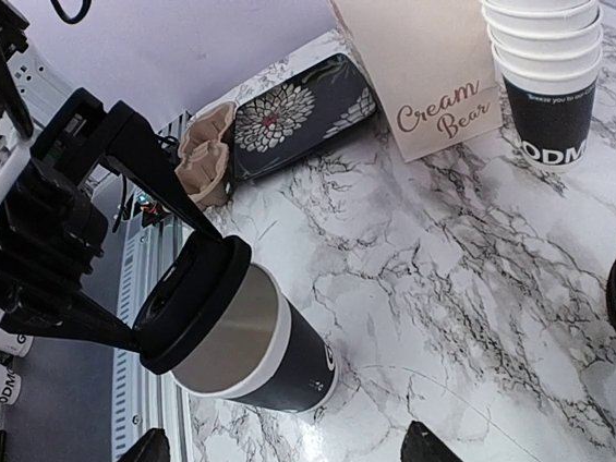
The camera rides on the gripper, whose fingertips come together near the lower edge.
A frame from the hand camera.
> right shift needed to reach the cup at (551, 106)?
yes
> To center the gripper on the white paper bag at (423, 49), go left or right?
I'd say right.
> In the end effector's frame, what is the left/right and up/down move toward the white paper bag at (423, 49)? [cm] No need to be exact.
Shift 11 cm to the right and 13 cm up.
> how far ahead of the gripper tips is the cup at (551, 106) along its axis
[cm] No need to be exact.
Approx. 16 cm.
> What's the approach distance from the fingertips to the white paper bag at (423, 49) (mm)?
Approximately 238 mm.
